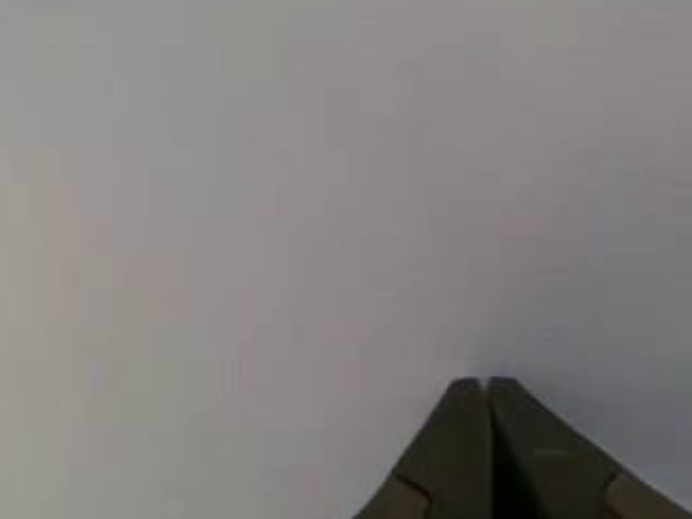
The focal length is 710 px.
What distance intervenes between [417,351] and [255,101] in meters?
0.04

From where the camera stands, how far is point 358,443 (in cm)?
10.0

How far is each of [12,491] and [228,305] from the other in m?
0.06

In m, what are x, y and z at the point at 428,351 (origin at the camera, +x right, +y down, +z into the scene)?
(0.011, 0.013, 0.096)

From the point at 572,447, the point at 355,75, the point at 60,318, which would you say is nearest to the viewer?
the point at 572,447

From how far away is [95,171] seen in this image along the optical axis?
11.9 cm

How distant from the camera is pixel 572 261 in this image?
0.09 m

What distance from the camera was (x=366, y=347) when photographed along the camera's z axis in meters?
0.10

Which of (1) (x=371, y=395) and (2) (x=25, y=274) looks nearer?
(1) (x=371, y=395)

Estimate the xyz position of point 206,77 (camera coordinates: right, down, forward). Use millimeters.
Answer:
(-20, -27, 110)

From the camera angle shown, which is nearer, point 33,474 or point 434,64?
point 434,64

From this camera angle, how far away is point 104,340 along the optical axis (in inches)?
4.66

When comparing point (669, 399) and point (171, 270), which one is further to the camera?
point (171, 270)

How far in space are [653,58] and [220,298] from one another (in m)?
0.07

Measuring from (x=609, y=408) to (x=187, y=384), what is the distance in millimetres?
63

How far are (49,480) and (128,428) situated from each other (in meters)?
0.02

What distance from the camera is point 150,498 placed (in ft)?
0.38

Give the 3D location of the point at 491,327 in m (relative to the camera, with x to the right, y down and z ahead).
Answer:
(0.019, 0.009, 0.092)

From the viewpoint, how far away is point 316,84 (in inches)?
4.04

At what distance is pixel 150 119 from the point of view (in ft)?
0.38

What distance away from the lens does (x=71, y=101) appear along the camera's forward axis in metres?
0.12

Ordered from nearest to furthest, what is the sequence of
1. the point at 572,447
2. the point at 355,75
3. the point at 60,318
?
the point at 572,447, the point at 355,75, the point at 60,318
